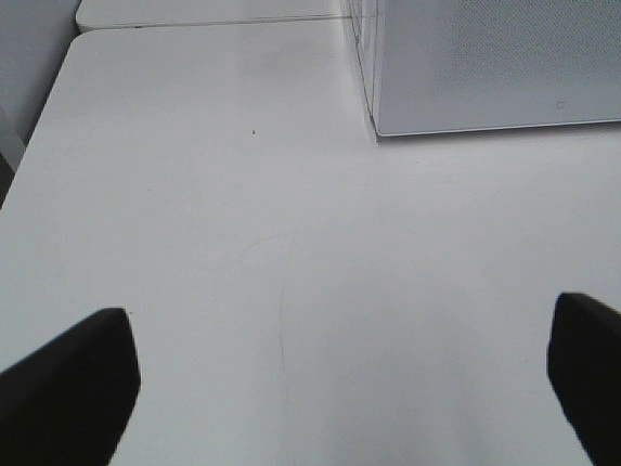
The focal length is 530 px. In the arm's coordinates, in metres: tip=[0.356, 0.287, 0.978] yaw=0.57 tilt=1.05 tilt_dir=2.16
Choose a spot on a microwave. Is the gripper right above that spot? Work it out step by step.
Microwave: pixel (521, 54)
Going straight down, the gripper lands: below the image
Error right in the image ≈ 0.153 m
Error up in the image ≈ 0.367 m
Image right, in the arm's axes = (cos(yaw), sin(yaw)) = (cos(0.57), sin(0.57)) = (0.842, 0.540)
Image up, in the arm's axes = (-sin(yaw), cos(yaw)) = (-0.540, 0.842)
Move = error right × image right + error up × image up = 0.153 × (0.842, 0.540) + 0.367 × (-0.540, 0.842) = (-0.069, 0.392) m
Goal = tip + move = (0.356, 0.287) + (-0.069, 0.392) = (0.287, 0.679) m
Distance to move = √((-0.069)² + 0.392²) = 0.398 m
Lined up (within 0.02 m)? 0.398 ≥ 0.02, so no
